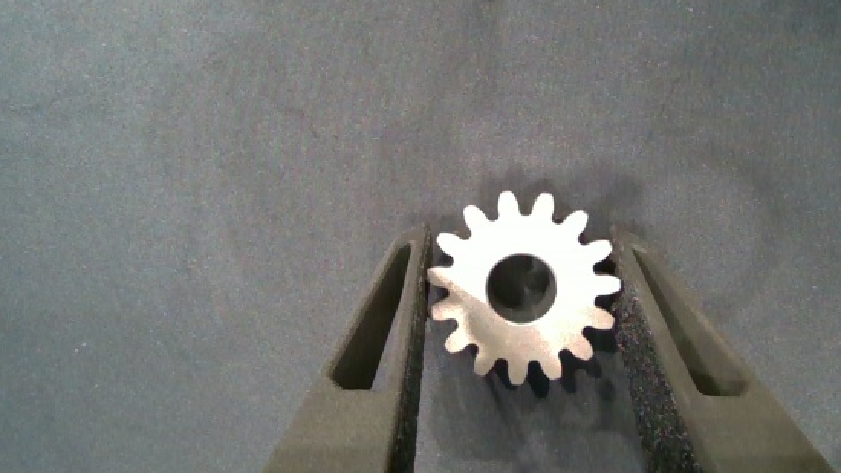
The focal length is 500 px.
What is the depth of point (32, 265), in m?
0.137
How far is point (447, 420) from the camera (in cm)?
13.6
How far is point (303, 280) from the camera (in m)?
0.134
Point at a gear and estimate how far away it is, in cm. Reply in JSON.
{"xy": [525, 322], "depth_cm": 11.7}
